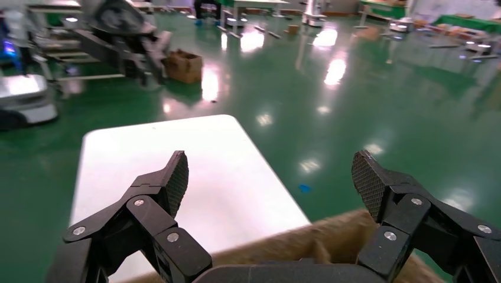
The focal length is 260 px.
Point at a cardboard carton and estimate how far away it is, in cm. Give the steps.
Pixel: (183, 63)
Edges: (179, 80), (188, 52)
Size in the image = sqrt((188 - 179)^2 + (80 - 52)^2) = 29 px
Physical size: about 28.6 cm
Depth = focal length * physical size / size in the image = 260 * 28.6 / 29 = 256.4 cm
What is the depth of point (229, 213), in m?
0.66
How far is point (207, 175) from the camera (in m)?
0.76
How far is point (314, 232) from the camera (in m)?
0.36
